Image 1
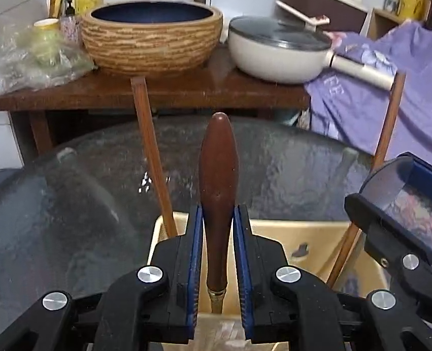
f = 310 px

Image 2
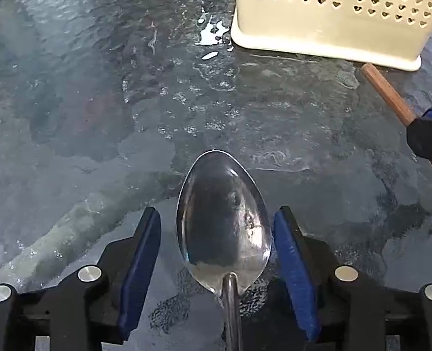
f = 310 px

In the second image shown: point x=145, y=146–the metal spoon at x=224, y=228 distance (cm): 6
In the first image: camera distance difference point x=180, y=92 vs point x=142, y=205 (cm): 26
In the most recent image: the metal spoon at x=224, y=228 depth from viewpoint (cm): 12
